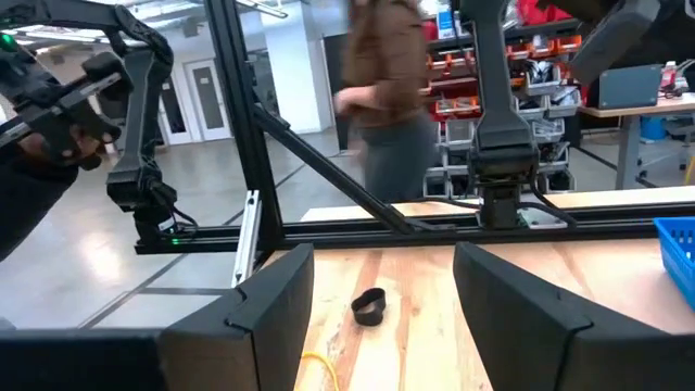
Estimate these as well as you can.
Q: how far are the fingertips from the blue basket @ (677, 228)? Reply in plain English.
The gap from the gripper tips to the blue basket @ (677, 228) is around 44.6 centimetres.
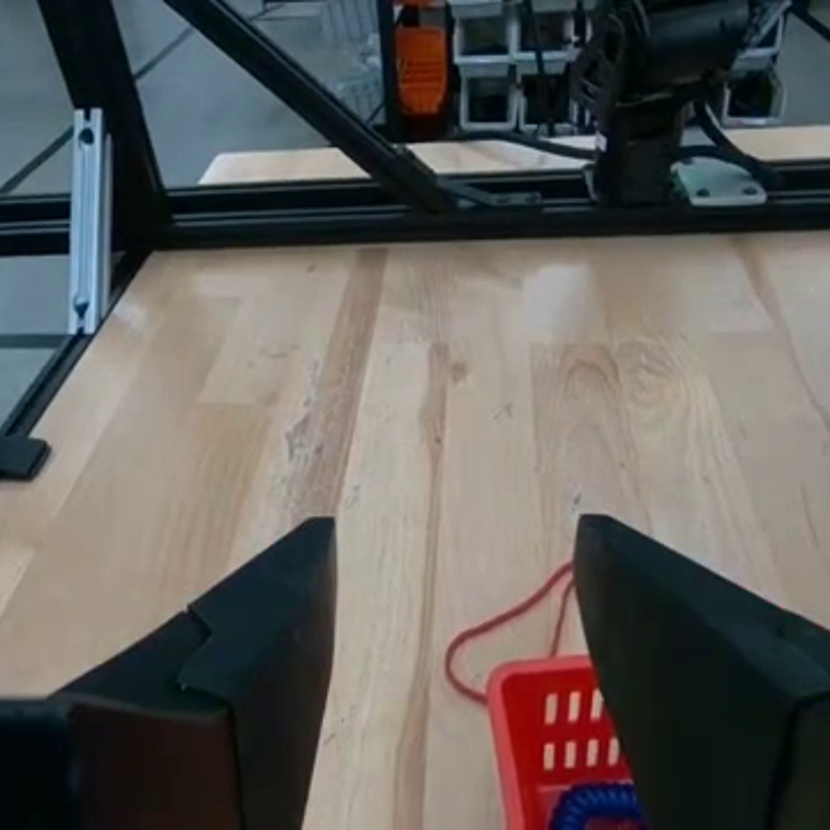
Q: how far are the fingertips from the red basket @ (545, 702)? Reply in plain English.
The gap from the gripper tips to the red basket @ (545, 702) is around 14.0 centimetres.
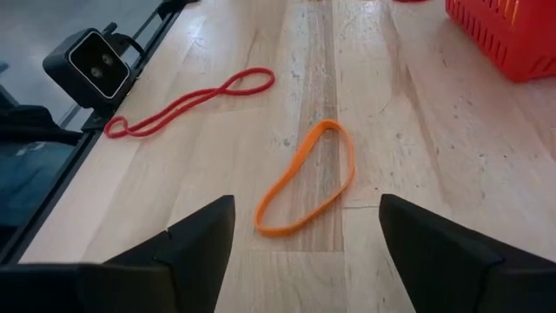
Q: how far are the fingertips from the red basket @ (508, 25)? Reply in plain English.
The gap from the gripper tips to the red basket @ (508, 25) is around 14.2 centimetres.
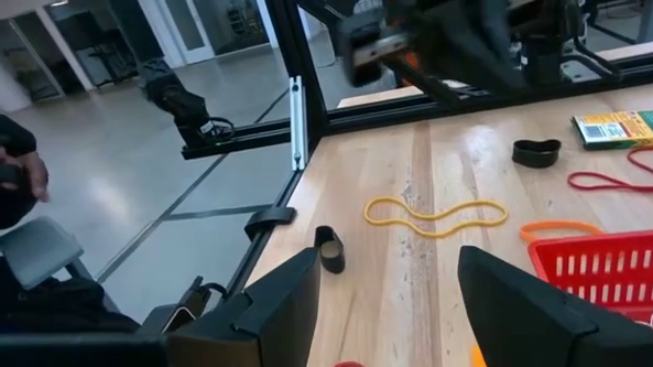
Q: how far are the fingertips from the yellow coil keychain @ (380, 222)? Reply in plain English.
The gap from the gripper tips to the yellow coil keychain @ (380, 222) is around 27.0 centimetres.
